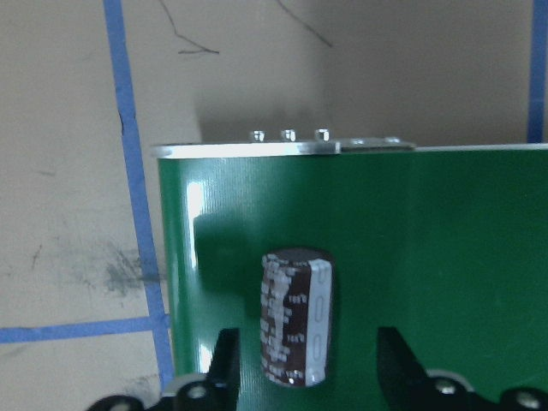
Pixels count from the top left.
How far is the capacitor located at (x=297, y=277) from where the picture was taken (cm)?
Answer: About 17.1 centimeters.
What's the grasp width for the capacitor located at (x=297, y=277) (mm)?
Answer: About 32 millimeters.
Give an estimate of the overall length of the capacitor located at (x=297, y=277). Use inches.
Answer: About 2.5 inches.
